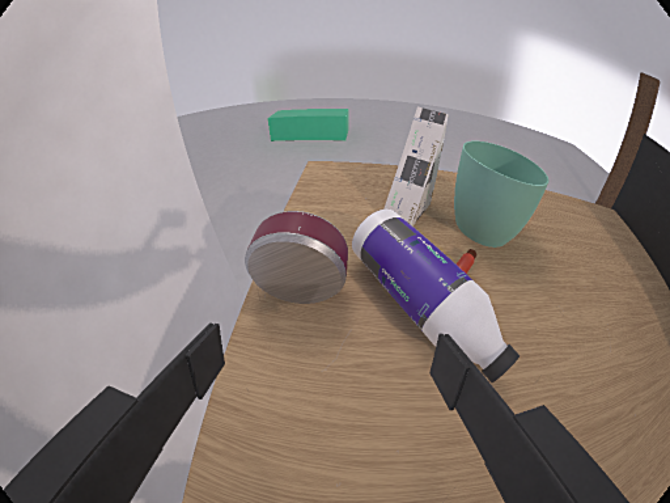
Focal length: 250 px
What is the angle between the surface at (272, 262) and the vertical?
0 degrees
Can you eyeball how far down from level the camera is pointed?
45 degrees
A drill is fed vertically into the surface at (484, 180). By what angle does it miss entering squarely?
89 degrees
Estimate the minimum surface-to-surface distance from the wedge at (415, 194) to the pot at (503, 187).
3 cm
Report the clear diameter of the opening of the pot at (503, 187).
11 cm
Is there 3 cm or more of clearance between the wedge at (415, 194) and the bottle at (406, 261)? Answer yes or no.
Yes
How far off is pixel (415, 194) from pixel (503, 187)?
11 cm
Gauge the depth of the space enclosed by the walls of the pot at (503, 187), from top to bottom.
10 cm
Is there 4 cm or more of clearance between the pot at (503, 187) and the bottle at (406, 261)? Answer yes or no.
Yes
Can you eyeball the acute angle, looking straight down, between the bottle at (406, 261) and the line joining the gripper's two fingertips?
59 degrees
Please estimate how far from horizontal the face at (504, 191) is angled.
89 degrees
